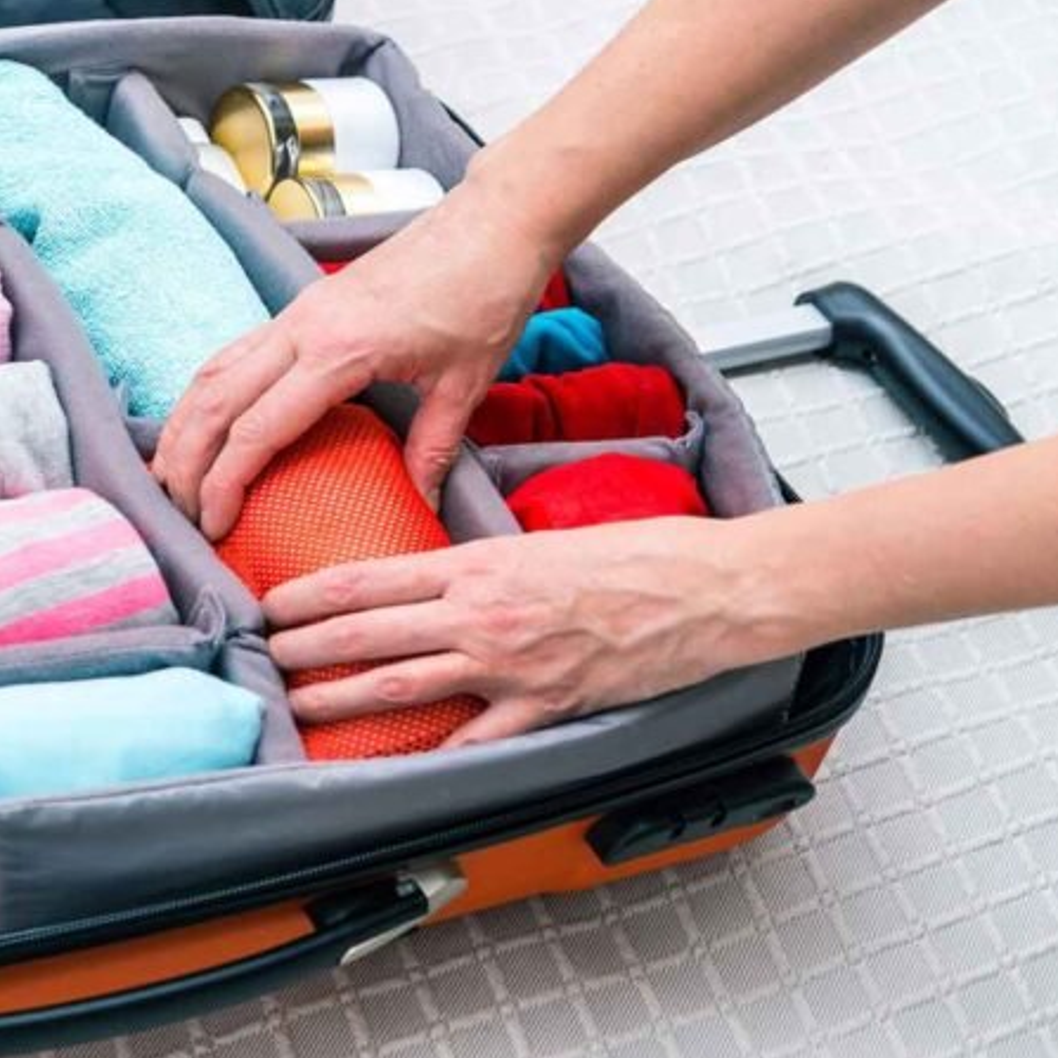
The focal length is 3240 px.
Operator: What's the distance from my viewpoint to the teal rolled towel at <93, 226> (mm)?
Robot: 1450 mm
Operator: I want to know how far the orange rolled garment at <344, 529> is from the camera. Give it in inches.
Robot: 52.0 in
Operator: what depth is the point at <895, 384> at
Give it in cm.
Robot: 166.9 cm
